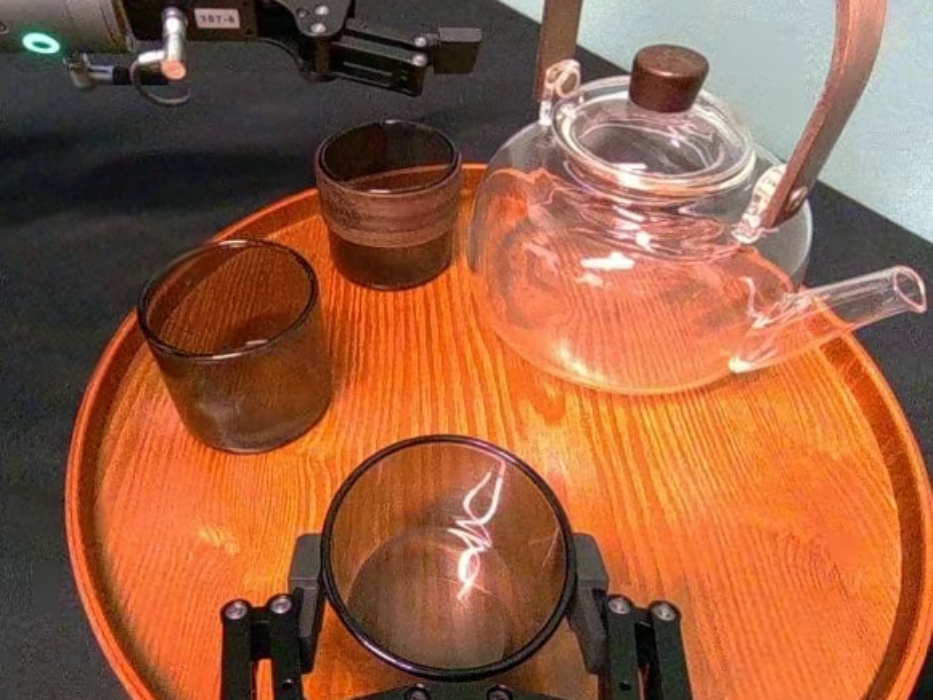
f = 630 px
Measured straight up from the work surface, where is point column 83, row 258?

0.0cm

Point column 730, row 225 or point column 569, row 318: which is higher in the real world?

point column 730, row 225

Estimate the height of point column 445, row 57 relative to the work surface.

10.5cm

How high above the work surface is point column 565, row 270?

6.2cm

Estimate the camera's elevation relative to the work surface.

21.5cm

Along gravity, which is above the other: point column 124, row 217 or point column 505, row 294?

point column 505, row 294

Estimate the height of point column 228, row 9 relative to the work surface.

12.3cm

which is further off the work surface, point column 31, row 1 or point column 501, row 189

point column 31, row 1

